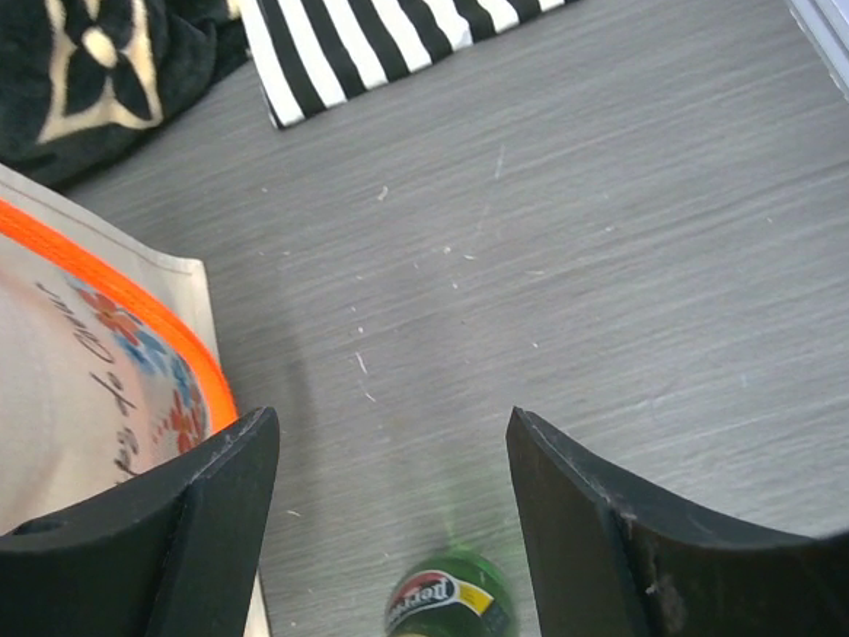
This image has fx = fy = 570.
how far is the hand from the bottle at (452, 618) at the finger tips
Answer in millimeters. No need to be exact. Digits only.
115
How far away along the pointing direction is the bag at (92, 322) from the gripper fingertips? Answer in millimeters. No need to be exact. Digits only.
77
What about the orange handle at (21, 228), within 400 mm of the jaw tips?
Yes
In order to align with the bag at (92, 322), should the arm translate left or right?
left
